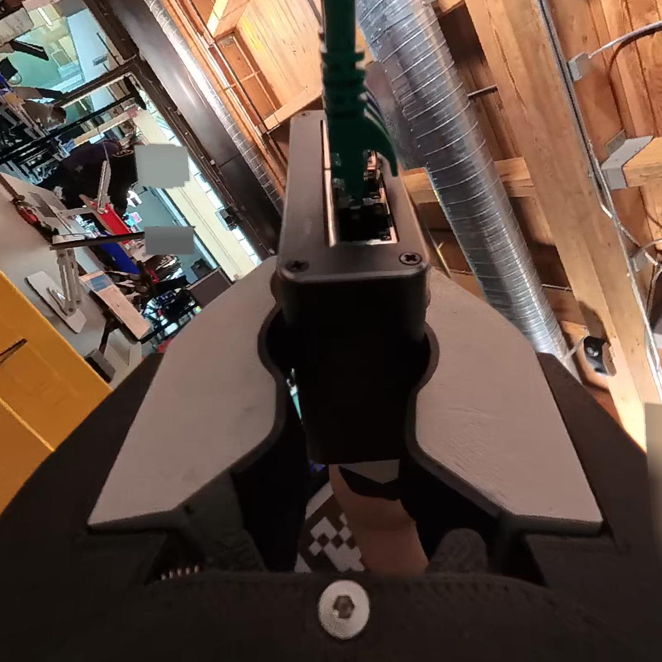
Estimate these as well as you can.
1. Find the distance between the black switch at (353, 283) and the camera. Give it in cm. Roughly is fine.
9 centimeters
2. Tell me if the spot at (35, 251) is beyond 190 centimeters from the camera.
No
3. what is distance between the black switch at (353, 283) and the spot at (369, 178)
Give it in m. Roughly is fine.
0.03 meters
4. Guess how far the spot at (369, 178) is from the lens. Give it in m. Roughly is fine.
0.10 meters
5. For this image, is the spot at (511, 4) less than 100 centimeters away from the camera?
No
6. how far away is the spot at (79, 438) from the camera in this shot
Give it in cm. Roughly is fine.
8 centimeters
